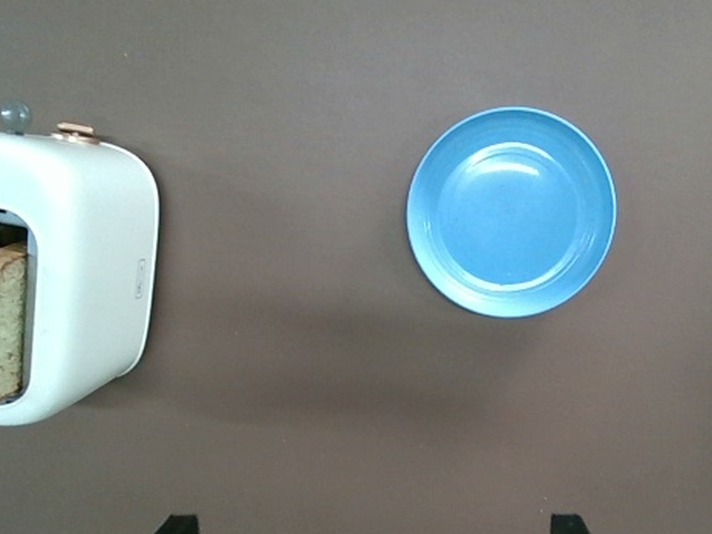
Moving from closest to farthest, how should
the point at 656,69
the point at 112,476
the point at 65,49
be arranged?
the point at 656,69 < the point at 65,49 < the point at 112,476

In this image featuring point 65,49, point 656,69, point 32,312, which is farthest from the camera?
point 65,49

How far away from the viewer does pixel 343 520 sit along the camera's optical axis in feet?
2.113

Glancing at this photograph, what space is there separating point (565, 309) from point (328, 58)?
0.340 m

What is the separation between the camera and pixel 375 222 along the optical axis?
0.596m

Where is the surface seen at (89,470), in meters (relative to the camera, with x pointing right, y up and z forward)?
(-0.290, -0.223, 0.662)

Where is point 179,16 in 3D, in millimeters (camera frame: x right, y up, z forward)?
(-164, 235, 587)

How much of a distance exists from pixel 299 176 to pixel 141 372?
0.265 m

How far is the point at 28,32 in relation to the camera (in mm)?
602

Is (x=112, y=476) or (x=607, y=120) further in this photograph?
(x=112, y=476)

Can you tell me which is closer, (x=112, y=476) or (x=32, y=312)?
(x=32, y=312)

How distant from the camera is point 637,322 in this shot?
0.584m

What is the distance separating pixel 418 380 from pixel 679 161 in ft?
1.117

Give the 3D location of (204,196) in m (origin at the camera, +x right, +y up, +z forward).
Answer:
(-0.148, 0.069, 0.608)

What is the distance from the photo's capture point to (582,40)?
554mm

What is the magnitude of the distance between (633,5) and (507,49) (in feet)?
0.406

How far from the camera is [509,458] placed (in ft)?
2.023

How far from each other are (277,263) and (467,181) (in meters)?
0.206

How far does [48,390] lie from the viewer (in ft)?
1.571

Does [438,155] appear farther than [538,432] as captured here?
No

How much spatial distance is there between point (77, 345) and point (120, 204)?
0.404 feet

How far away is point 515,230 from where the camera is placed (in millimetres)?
578

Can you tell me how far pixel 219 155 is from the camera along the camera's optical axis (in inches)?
23.67
